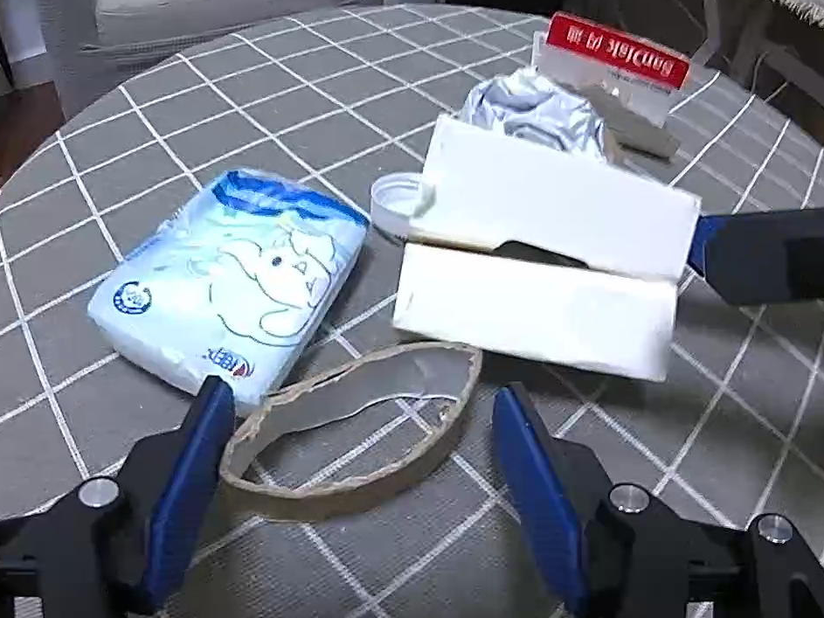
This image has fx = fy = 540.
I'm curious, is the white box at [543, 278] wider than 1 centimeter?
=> yes
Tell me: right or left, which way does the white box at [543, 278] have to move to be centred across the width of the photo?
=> left
